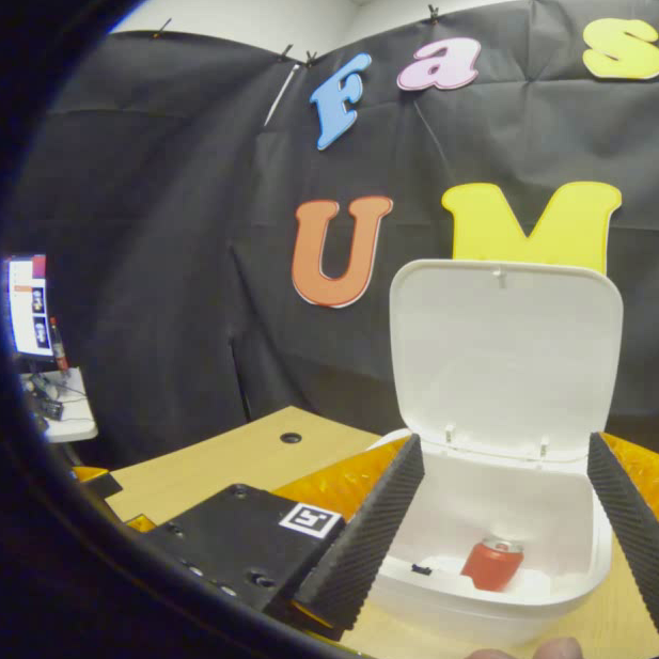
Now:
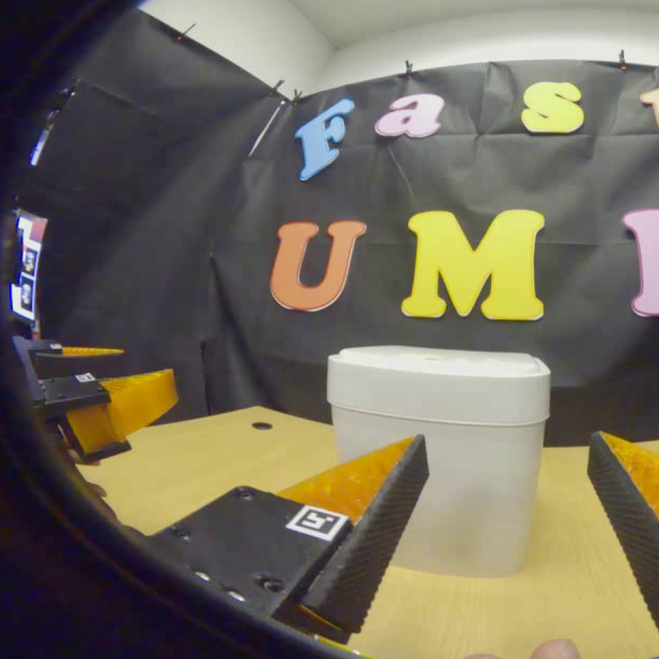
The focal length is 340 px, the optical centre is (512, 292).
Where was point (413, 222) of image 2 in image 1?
[448, 198]
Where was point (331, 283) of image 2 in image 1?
[356, 274]
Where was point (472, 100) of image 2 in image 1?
[516, 42]
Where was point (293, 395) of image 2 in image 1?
[328, 402]
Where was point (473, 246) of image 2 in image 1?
[526, 229]
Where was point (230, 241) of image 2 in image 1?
[247, 228]
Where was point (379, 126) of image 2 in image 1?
[402, 79]
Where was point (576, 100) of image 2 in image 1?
[652, 41]
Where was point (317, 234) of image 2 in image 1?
[338, 214]
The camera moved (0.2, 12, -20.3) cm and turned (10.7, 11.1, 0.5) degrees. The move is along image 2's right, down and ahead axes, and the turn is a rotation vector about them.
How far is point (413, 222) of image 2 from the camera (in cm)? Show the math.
Match in image 1: (448, 198)
Lens distortion: too large to triangulate
Depth ≈ 88.1 cm
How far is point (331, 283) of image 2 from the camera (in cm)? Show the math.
Match in image 1: (356, 274)
Lens distortion: too large to triangulate
Depth ≈ 86.2 cm
